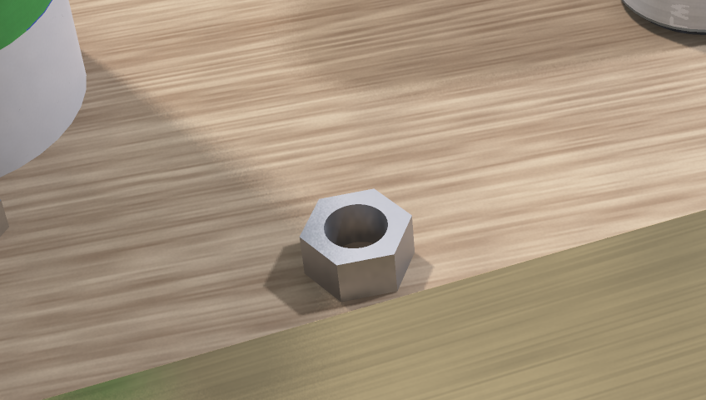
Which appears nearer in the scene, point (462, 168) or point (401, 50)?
point (462, 168)

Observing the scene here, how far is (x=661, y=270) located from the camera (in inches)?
16.24

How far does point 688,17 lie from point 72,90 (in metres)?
0.182

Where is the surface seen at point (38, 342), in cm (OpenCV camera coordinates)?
(-8.0, 3.6, 42.8)

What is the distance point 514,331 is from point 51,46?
6.37 inches

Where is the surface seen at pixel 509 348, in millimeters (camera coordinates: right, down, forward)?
(37, 35, 397)

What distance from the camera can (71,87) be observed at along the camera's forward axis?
49.0 cm

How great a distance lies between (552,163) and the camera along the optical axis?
463 millimetres

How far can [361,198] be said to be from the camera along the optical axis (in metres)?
0.438

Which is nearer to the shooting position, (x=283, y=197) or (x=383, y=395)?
(x=383, y=395)

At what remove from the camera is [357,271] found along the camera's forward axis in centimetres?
42.3

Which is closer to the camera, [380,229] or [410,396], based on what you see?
[410,396]

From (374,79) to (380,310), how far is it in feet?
0.352

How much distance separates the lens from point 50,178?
47.5 cm

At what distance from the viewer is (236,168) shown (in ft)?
1.548

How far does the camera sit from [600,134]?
470 millimetres

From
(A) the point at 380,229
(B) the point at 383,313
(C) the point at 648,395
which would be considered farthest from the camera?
(A) the point at 380,229

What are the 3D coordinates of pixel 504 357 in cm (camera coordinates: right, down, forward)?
(3.6, 3.7, 39.5)

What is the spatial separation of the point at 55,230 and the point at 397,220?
9.7 cm

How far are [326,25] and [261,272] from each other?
0.108 metres

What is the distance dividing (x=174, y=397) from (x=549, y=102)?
5.99 inches

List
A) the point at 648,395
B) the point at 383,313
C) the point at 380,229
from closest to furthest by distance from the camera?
the point at 648,395 → the point at 383,313 → the point at 380,229

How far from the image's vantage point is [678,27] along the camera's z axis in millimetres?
495
